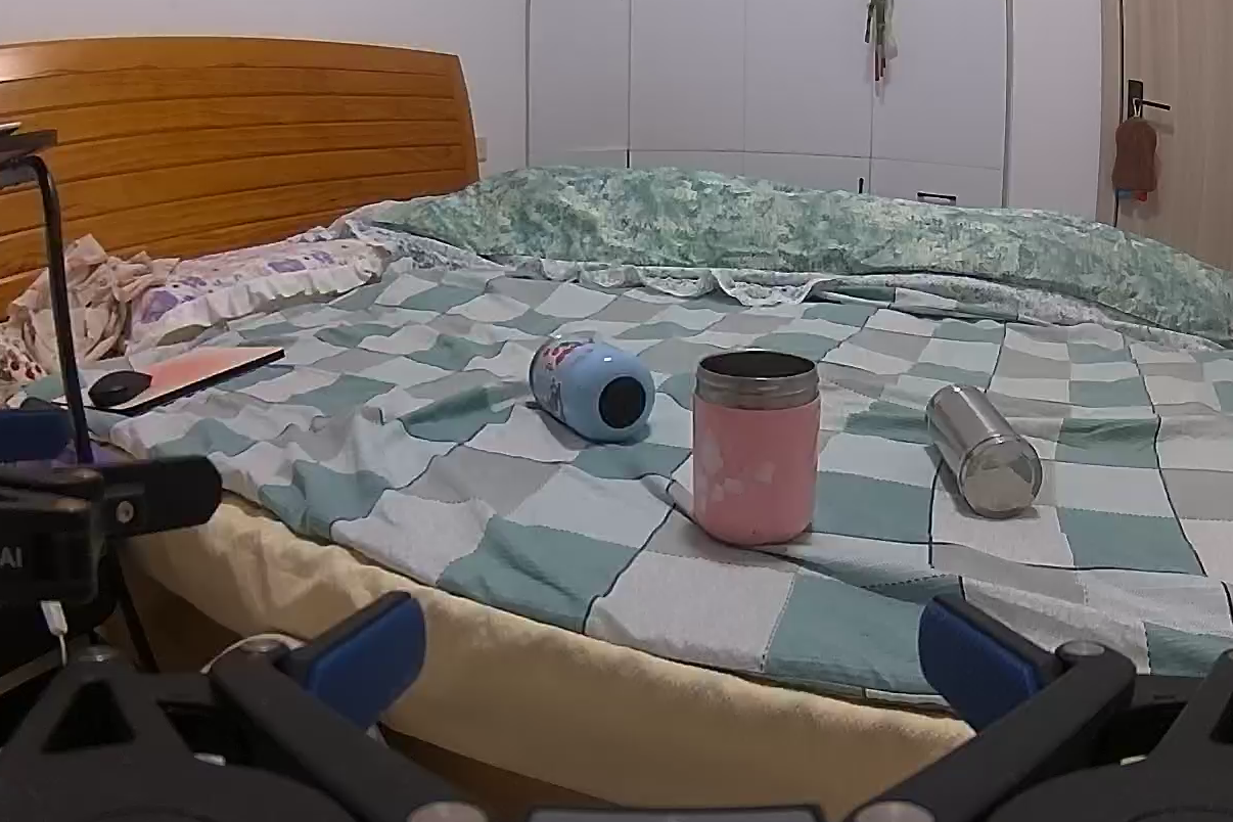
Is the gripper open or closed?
Open
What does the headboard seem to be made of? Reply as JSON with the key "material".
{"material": "wood"}
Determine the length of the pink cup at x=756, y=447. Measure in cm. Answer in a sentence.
End to end, the pink cup at x=756, y=447 spans about 12.7 centimeters.
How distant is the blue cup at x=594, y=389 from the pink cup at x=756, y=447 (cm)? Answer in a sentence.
From the pink cup at x=756, y=447 to the blue cup at x=594, y=389 it is 21.6 centimeters.
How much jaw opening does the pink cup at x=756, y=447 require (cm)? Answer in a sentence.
The real-world width of the pink cup at x=756, y=447 is close to 7.7 centimeters.
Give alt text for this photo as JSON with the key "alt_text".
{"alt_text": "A robot gripper facing a bed with a checked sheet, on which a pink container stands upright while a blue bottle and a silver cylinder lie on their sides."}
